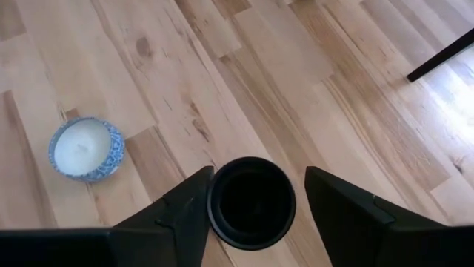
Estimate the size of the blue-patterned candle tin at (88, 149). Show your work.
Actual size ~ 6.7 cm
Endpoints: (54, 133), (119, 165)
Apparent size = sqrt((119 - 54)**2 + (165 - 133)**2) = 72 px
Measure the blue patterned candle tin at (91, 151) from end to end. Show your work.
Actual size ~ 6.7 cm
Endpoints: (54, 133), (119, 165)
Apparent size = sqrt((119 - 54)**2 + (165 - 133)**2) = 72 px
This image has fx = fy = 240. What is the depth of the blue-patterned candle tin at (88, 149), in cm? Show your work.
Depth = focal length * actual size / apparent size = 240 * 6.7 / 72 = 22.3 cm
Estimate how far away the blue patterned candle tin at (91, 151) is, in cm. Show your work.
Depth = focal length * actual size / apparent size = 240 * 6.7 / 72 = 22.3 cm
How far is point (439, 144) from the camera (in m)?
0.28
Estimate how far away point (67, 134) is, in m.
0.23
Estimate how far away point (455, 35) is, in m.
0.33
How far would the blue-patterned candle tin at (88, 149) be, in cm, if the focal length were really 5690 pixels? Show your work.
Depth = focal length * actual size / apparent size = 5690 * 6.7 / 72 = 529.5 cm
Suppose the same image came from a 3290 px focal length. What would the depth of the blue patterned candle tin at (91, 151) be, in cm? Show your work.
Depth = focal length * actual size / apparent size = 3290 * 6.7 / 72 = 306.2 cm
